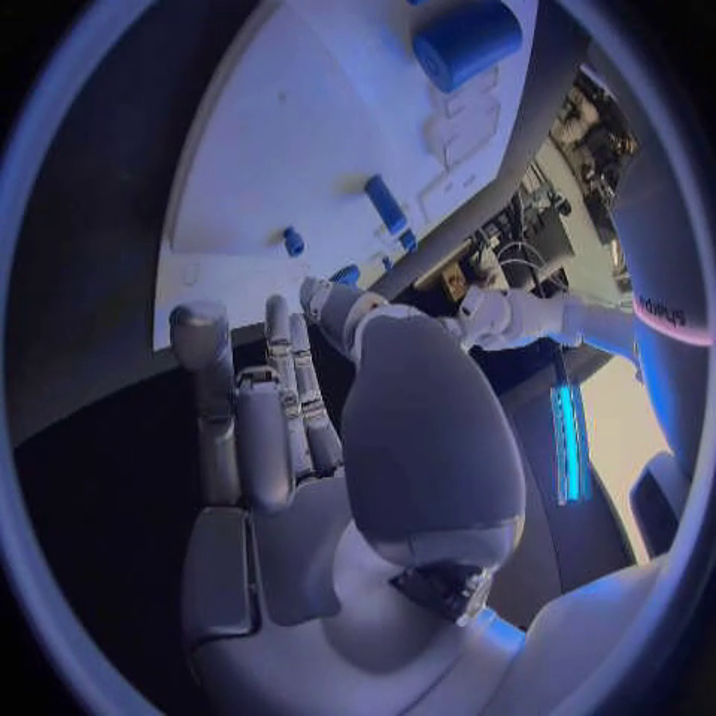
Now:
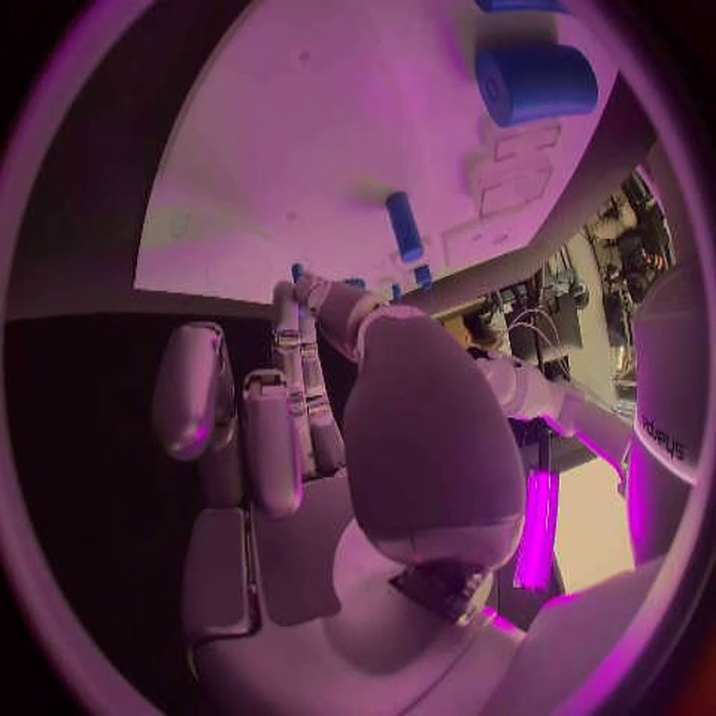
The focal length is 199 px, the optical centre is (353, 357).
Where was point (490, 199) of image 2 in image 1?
[451, 151]
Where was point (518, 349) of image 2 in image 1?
[514, 277]
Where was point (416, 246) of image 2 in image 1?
[400, 217]
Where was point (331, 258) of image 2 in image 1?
[326, 254]
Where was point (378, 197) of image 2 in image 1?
[357, 186]
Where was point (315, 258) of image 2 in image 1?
[313, 260]
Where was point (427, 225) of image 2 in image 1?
[403, 194]
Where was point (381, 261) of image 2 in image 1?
[369, 241]
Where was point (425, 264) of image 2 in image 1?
[408, 229]
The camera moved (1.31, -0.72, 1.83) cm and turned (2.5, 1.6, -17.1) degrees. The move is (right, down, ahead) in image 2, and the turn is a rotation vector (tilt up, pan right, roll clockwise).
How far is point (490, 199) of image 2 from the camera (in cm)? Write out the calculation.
In image 1: (451, 151)
Lens distortion: too large to triangulate
Estimated depth: about 11.7 cm
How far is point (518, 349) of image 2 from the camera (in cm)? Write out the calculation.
In image 1: (514, 277)
Lens distortion: too large to triangulate
Estimated depth: about 112.7 cm
